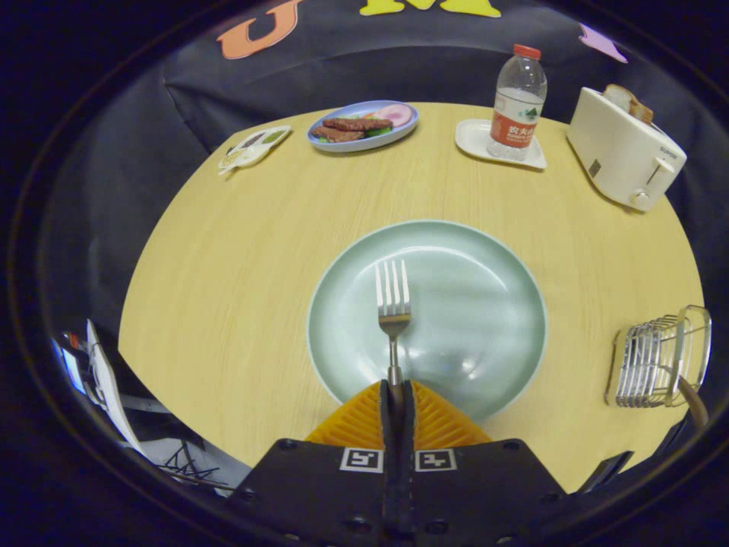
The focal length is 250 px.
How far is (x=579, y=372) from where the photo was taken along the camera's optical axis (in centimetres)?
14.6

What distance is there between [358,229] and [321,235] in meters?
0.046

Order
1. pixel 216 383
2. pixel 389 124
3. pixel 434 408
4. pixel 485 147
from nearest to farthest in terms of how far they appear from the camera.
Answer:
pixel 434 408 < pixel 216 383 < pixel 485 147 < pixel 389 124

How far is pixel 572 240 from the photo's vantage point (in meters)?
0.207

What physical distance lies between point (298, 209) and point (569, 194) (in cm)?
37.9

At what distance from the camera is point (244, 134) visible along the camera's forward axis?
55.9 centimetres

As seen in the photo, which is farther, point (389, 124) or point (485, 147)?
point (389, 124)

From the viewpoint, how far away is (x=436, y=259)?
0.226 m

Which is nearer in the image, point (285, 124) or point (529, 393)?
point (529, 393)

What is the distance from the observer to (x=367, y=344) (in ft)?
0.687

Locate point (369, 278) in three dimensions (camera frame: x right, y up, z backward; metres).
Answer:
(0.005, -0.005, -0.233)

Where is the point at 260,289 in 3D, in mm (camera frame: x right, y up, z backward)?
(-126, -20, -274)

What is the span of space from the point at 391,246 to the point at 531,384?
0.205 metres

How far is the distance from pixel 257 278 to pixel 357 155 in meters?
0.258

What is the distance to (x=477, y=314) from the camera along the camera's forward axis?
19.7 centimetres

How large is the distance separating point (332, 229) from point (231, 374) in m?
0.237

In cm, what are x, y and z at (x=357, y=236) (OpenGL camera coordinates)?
(-0.9, 4.7, -27.4)

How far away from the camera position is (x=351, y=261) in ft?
0.759

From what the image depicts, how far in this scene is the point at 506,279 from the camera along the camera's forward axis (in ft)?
0.650

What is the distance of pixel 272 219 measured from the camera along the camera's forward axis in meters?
0.321

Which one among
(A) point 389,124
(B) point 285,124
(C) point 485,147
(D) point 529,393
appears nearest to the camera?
(D) point 529,393

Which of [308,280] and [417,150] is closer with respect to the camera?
[308,280]

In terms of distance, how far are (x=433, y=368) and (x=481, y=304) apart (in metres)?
0.079
